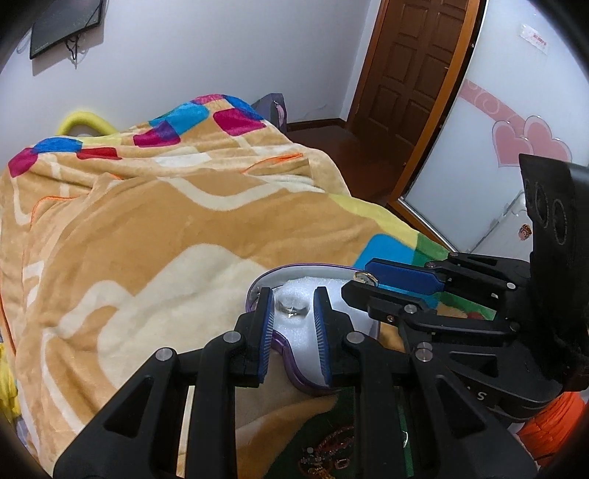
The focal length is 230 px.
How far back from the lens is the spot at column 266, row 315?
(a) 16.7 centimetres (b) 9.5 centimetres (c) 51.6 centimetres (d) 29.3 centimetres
(b) 9.5 centimetres
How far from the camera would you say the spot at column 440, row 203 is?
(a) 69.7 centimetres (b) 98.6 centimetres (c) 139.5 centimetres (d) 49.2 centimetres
(b) 98.6 centimetres
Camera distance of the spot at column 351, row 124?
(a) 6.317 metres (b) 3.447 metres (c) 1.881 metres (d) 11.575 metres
(c) 1.881 metres
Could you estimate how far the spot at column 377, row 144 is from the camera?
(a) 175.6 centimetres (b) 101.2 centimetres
(a) 175.6 centimetres
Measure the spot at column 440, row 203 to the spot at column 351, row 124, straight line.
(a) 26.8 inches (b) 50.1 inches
(b) 50.1 inches
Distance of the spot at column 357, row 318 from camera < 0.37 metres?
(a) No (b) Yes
(b) Yes
